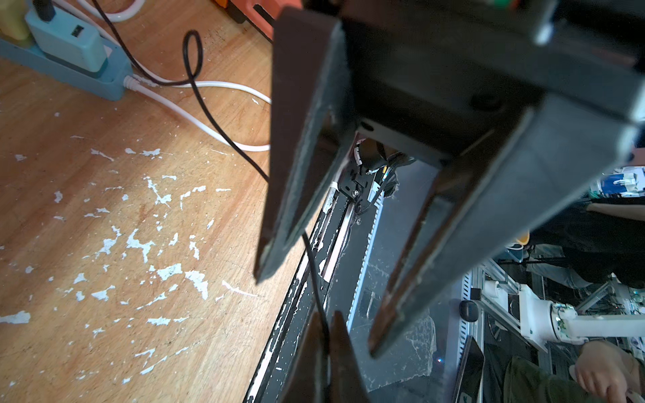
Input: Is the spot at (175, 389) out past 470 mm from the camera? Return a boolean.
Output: false
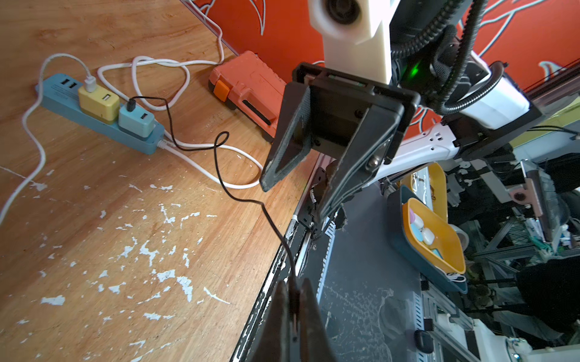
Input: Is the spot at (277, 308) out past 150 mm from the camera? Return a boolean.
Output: false
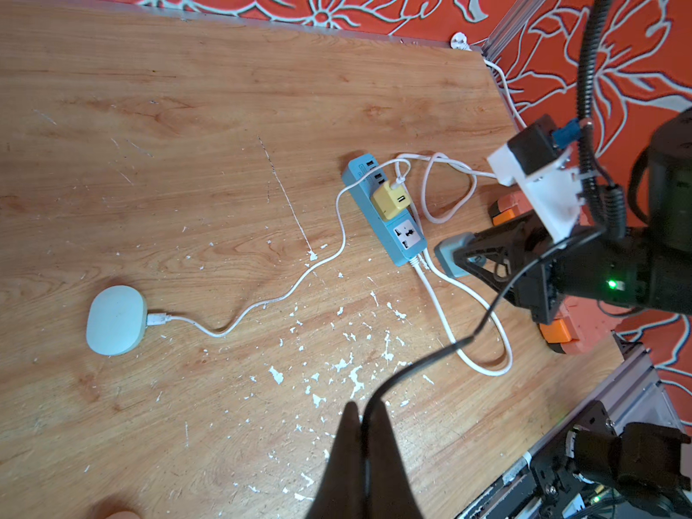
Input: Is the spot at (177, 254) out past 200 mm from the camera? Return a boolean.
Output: true
